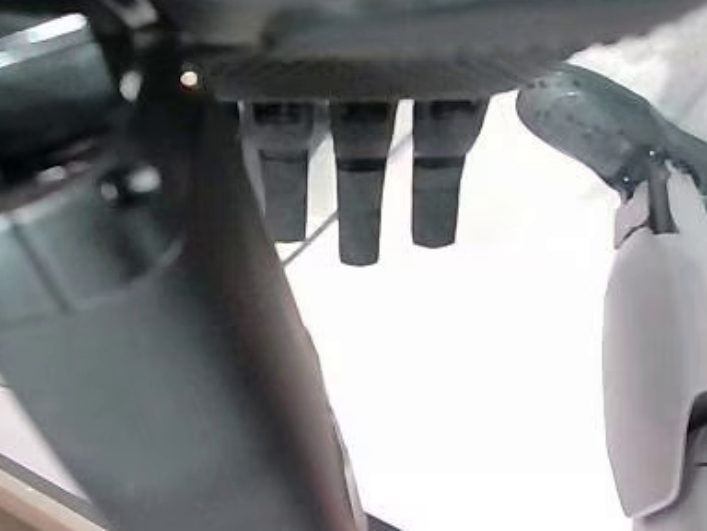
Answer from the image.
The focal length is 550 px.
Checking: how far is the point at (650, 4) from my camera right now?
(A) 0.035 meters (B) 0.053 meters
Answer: B
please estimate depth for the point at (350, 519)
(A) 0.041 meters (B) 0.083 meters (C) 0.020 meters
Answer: B
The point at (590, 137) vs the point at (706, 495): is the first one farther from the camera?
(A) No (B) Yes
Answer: B
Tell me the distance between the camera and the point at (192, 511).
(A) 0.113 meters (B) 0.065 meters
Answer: B
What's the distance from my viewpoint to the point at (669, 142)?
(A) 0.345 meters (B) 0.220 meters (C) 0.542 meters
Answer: C
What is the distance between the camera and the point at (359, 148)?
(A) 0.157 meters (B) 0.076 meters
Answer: A
